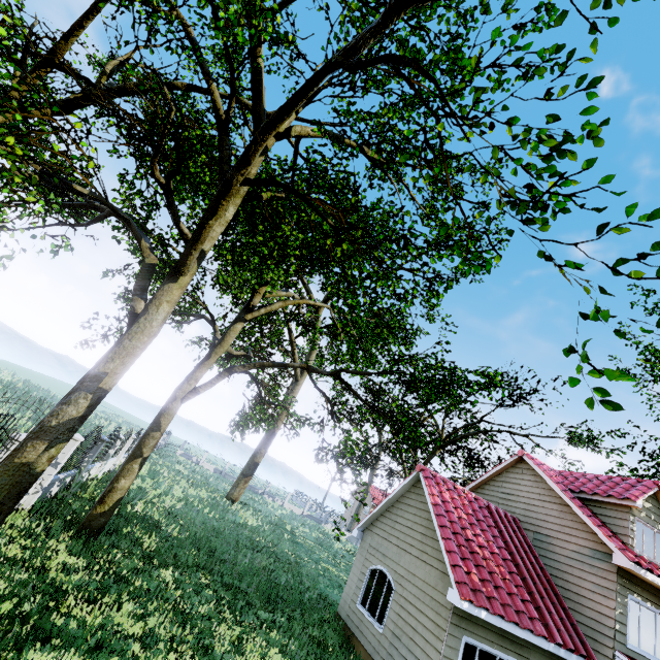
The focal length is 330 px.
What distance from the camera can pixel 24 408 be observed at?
1927cm

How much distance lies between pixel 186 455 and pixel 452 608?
42.7 meters

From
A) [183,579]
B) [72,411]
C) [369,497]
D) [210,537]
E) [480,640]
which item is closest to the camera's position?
[72,411]

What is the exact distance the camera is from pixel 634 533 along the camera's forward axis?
1126cm

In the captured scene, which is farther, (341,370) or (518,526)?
(518,526)

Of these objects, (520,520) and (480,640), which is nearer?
(480,640)

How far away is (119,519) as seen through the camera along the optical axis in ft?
39.3

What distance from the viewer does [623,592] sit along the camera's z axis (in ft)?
34.1

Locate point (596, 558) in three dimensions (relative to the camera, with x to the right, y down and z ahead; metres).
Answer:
(9.06, 7.77, 11.22)

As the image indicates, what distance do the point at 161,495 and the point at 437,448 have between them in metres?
23.9

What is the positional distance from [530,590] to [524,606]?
964 millimetres

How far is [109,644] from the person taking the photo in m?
6.06

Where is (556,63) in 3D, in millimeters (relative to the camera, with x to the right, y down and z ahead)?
(5281, -6220, 7699)

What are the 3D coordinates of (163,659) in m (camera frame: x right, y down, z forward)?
(-3.22, 6.38, 6.39)

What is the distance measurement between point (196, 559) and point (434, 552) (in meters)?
8.30

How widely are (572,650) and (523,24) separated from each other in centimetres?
1680

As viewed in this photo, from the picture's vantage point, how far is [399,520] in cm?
1323

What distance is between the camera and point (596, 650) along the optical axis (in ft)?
32.9

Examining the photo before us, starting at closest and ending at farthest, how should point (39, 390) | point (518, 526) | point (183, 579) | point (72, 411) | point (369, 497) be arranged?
point (72, 411) < point (183, 579) < point (518, 526) < point (39, 390) < point (369, 497)

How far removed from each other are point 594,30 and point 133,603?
1265 centimetres

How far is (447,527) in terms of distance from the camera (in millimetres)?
10945

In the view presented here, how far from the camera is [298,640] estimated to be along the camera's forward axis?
9578mm

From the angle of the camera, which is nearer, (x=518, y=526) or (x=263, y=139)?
(x=263, y=139)
